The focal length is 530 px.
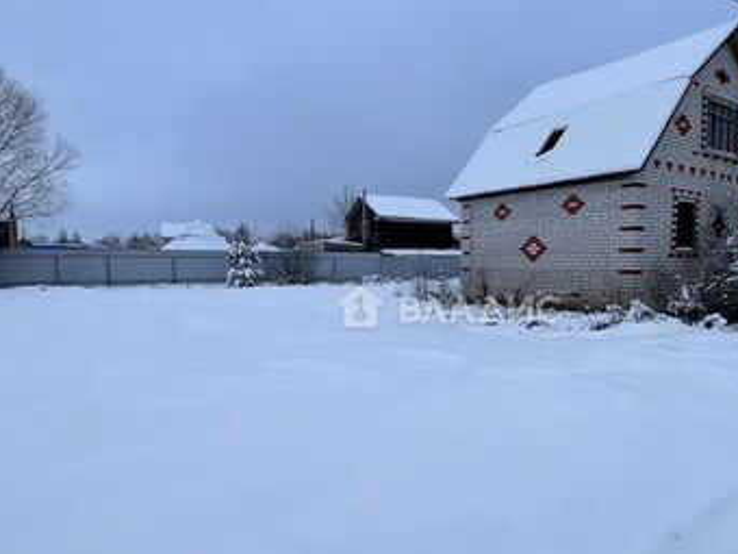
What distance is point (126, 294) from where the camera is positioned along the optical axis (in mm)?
17095

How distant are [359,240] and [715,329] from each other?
32857mm

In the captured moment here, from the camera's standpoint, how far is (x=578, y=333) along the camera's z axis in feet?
27.2

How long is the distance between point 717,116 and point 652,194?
11.6ft

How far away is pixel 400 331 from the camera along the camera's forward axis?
8031 millimetres

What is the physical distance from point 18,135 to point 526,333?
2769 centimetres

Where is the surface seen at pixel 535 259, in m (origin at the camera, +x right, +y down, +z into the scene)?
(4.19, -0.44, 12.85)

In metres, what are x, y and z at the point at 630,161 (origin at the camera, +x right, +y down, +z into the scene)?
(5.47, -2.41, 10.38)

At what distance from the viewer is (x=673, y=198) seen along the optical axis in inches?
439

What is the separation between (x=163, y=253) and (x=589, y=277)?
2115 cm

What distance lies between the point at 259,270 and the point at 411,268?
9049mm

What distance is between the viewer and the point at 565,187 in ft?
39.4

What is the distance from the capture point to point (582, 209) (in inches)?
458

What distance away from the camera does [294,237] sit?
3528 centimetres

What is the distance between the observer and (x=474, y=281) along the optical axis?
48.8 feet

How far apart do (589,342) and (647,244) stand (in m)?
4.88

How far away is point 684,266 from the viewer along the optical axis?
36.8 feet

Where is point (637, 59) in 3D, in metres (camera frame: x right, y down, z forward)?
(7.19, -5.85, 13.27)
